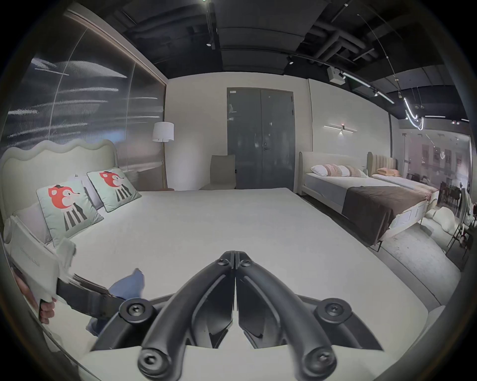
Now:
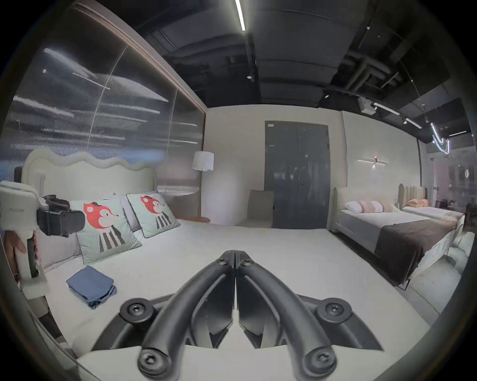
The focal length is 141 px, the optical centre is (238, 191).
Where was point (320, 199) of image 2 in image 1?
[285, 163]
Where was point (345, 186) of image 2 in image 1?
[311, 150]
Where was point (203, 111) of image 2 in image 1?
[163, 82]
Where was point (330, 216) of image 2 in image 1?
[297, 180]
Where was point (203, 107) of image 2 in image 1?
[163, 78]
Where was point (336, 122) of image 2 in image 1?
[301, 89]
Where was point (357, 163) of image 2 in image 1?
[323, 129]
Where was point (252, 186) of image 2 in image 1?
[213, 152]
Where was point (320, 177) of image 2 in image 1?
[284, 142]
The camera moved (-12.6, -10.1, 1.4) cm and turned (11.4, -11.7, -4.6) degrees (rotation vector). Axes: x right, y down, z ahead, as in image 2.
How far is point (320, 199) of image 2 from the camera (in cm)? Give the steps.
Same point in image 1: (285, 163)
Lens distortion: too large to triangulate
Depth by eye ~ 268.0 cm
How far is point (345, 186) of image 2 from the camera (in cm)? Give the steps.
Same point in image 1: (311, 150)
Lens distortion: too large to triangulate
Depth by eye ~ 253.8 cm
